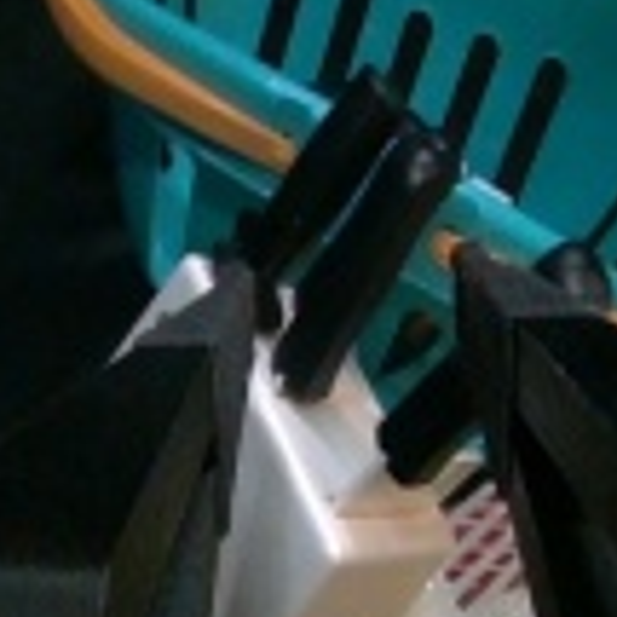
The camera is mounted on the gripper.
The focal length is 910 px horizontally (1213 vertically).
| distance from camera to the spot at (20, 308) | 37.4 cm. |
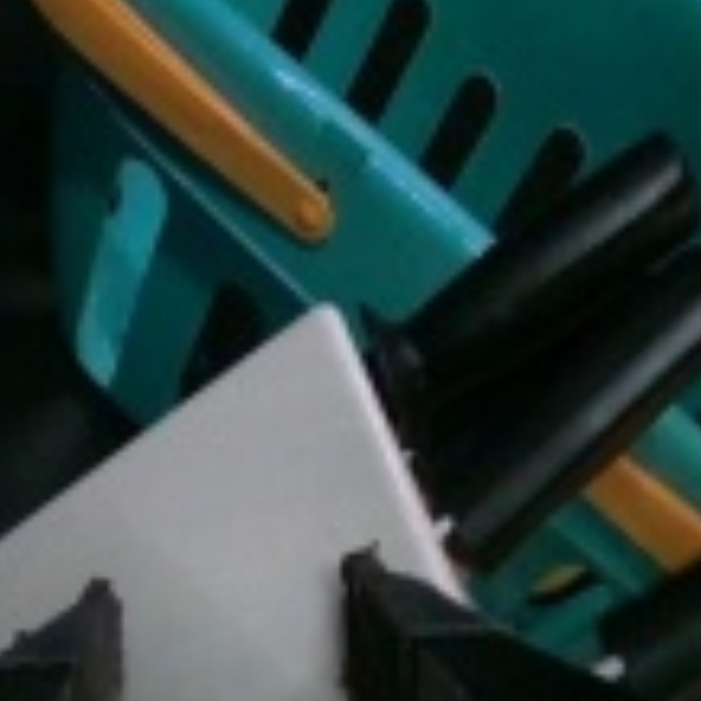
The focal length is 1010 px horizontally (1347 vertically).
| distance from camera to the spot at (395, 209) | 20.5 cm. |
